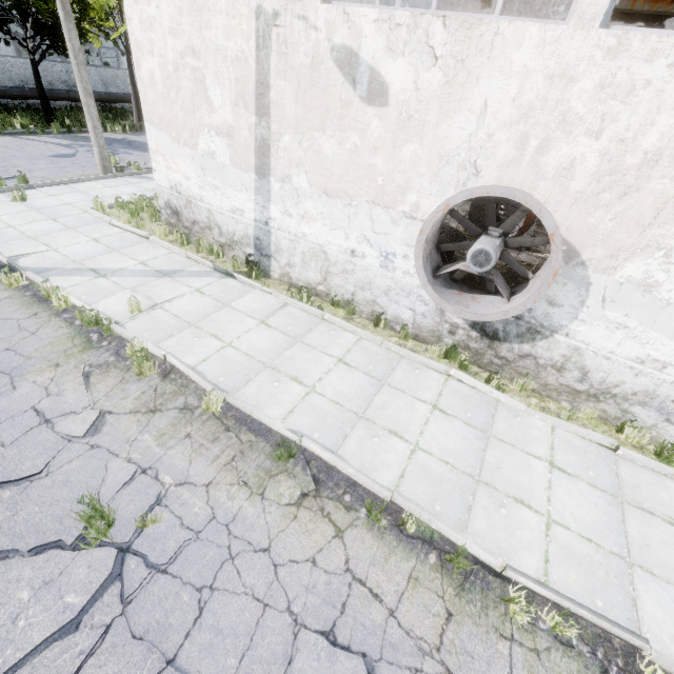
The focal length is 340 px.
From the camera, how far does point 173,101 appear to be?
7.92 meters

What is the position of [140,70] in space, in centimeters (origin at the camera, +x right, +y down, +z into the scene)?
(-464, -631, 796)

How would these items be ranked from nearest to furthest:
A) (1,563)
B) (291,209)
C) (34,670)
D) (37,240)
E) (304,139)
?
(34,670), (1,563), (304,139), (291,209), (37,240)

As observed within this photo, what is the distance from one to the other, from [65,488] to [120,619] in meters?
1.77

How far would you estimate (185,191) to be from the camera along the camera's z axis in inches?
359

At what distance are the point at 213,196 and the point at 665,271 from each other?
923 centimetres

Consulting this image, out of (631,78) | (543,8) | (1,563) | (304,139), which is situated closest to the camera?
(1,563)

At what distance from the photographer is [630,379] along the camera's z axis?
19.2 feet

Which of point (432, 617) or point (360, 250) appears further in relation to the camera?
point (360, 250)

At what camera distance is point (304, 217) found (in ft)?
25.0

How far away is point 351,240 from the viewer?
7.30 m

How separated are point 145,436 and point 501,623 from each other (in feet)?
16.5

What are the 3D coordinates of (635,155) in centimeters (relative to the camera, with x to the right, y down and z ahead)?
(401, -244, 453)

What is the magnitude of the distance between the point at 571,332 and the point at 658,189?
7.81 ft

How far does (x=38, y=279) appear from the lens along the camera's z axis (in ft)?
24.0

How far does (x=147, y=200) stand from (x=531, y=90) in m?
11.2

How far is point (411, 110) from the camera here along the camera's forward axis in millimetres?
5582

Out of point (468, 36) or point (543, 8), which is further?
point (543, 8)

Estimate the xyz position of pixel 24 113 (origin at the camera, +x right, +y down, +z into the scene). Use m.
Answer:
(-18.81, -13.48, 20.30)

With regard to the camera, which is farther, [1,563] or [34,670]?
[1,563]

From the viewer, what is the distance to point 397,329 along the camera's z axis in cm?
778

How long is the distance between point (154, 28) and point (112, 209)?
5876 millimetres

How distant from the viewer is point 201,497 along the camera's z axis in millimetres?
4312
